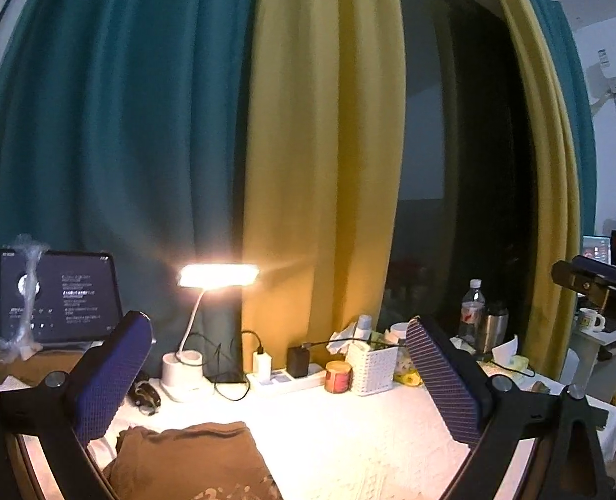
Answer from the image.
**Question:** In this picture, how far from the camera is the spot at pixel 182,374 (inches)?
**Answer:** About 22.0in.

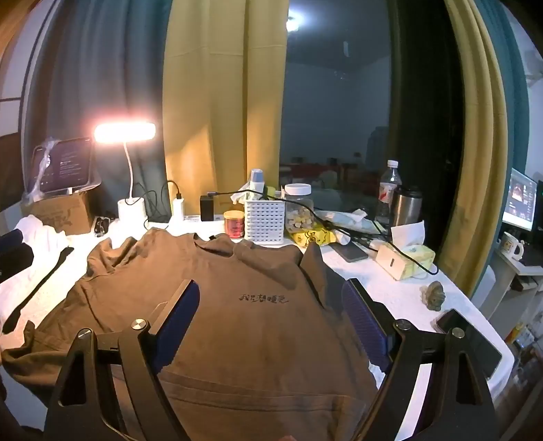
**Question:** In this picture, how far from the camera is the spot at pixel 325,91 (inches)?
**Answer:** About 27.8in.

